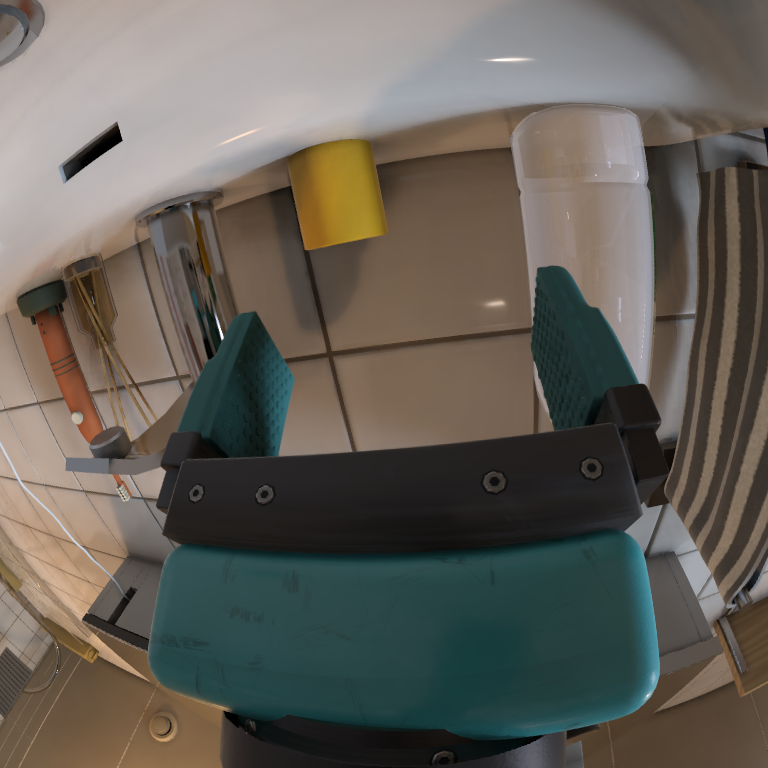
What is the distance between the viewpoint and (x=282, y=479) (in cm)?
7.0

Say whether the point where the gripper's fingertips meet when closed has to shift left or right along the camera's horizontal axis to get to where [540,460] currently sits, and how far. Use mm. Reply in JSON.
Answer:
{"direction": "right", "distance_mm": 22}

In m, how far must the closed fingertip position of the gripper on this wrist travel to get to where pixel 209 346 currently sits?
0.118

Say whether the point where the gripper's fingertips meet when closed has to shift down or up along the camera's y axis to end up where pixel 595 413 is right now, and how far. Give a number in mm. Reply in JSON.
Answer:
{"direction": "down", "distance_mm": 27}

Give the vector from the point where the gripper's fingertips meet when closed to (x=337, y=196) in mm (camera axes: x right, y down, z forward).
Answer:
(-25, -60, 15)

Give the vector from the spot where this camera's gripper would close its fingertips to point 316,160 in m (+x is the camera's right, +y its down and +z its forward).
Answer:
(-0.034, -0.075, 0.008)

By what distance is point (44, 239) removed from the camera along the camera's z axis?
0.136 m

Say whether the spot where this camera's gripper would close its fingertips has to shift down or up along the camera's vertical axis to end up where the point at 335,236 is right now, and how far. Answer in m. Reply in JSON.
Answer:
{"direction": "up", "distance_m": 0.044}

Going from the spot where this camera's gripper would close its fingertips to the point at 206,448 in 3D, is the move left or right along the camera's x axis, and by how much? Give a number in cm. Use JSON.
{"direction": "left", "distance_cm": 5.4}

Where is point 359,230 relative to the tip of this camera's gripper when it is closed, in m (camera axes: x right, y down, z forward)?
(-0.016, -0.047, 0.023)

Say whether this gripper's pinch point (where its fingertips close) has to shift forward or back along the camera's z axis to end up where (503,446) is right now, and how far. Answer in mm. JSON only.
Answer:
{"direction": "back", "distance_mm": 65}

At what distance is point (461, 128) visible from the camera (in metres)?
0.142

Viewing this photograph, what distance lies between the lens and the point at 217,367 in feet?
0.352

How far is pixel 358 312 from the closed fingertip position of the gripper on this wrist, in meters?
0.134

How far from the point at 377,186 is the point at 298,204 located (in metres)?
0.037

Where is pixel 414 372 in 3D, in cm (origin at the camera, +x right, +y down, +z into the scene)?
(2.2, -0.8, 27.2)

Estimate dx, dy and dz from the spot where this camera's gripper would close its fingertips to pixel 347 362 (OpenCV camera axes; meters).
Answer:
(-0.032, 0.004, 0.146)

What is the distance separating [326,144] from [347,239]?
0.144 ft

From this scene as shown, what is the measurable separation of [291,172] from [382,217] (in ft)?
0.155

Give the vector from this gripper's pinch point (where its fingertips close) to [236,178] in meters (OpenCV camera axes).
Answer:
(-0.079, -0.083, 0.029)
